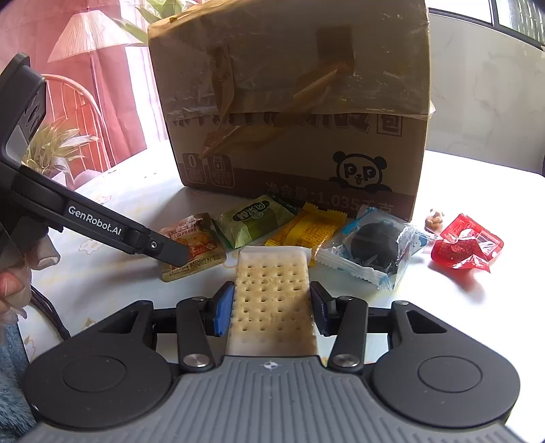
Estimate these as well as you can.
Query: If the camera wanted to lean toward the crinkled red plastic snack pouch, which way would it lean, left or right?
Result: Right
Query: Of the two ends of the x-interval covering the cracker packet at <245, 223> and the crinkled red plastic snack pouch, which, right or left, is set by the cracker packet at <245, 223>?
Result: Left
